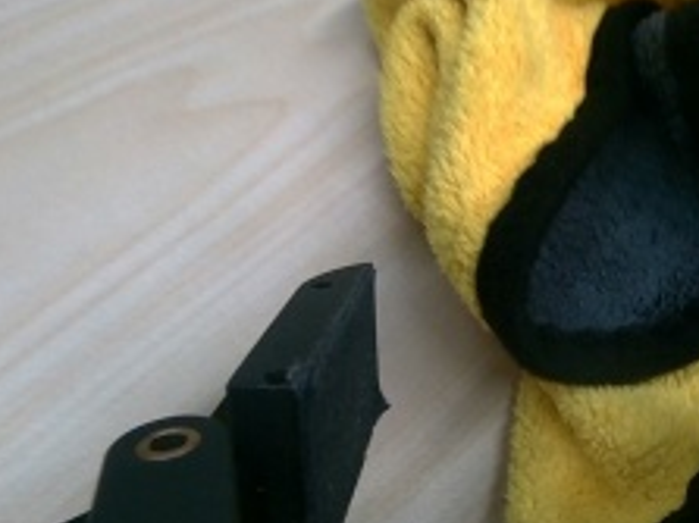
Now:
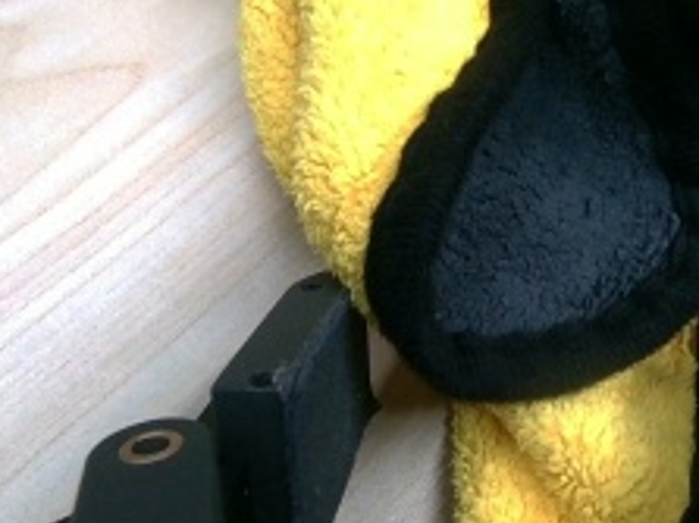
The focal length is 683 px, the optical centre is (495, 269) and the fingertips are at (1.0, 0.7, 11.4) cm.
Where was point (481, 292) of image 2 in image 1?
[561, 296]
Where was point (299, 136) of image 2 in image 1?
[437, 160]
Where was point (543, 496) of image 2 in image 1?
[585, 463]
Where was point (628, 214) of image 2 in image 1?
[687, 244]
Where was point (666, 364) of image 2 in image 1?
out of view
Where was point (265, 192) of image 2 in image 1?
[385, 208]
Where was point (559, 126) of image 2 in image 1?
[634, 171]
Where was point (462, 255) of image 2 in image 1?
[549, 264]
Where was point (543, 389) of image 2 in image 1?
[607, 377]
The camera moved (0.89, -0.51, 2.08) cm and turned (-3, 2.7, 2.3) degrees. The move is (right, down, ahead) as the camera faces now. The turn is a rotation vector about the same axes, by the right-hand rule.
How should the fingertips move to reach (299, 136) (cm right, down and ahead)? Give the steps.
In image 1: (437, 160)
Lens distortion: small
With the camera's turn undone = (437, 160) rotated by (3, -2.7, -2.3) degrees = (399, 125)
Parallax in x = 399 - 299 = 100 px
Pixels from centre = 399 - 495 = -96 px
Depth = (focal length * move right - pixels from centre * move ahead) / parallax = (683 * 0.89 - (-96) * 2.08) / 100 = (607.87 - (-199.68)) / 100 = 807.55 / 100 = 8.1 cm
Right of the camera = (x - centre x) * depth / focal length = (299 - 495) * 8.1 / 683 = -2.3 cm
Down from the camera = (y - centre y) * depth / focal length = (136 - 269) * 8.1 / 683 = -1.6 cm
From the fingertips = (right, down, depth) - fingertips = (-2.3, -1.6, 8.1) - (1.0, 0.7, 11.4) = (-3.3, -2.3, -3.3) cm
Between the fingers? no
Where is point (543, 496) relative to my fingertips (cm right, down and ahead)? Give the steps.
In image 1: (585, 463)
Lens distortion: small
With the camera's turn undone = (585, 463) rotated by (3, -2.7, -2.3) degrees = (558, 421)
Parallax in y = 421 - 496 = -75 px
Pixels from centre = 421 - 269 = 152 px
Depth = (focal length * move down - pixels from centre * move ahead) / parallax = (683 * (-0.51) - 152 * 2.08) / (-75) = (-348.33 - 316.16) / (-75) = -664.49 / (-75) = 8.9 cm
Right of the camera = (x - centre x) * depth / focal length = (543 - 495) * 8.9 / 683 = 0.6 cm
Down from the camera = (y - centre y) * depth / focal length = (496 - 269) * 8.9 / 683 = 3.0 cm
From the fingertips = (right, down, depth) - fingertips = (0.6, 3.0, 8.9) - (1.0, 0.7, 11.4) = (-0.4, 2.3, -2.5) cm
Between the fingers? maybe
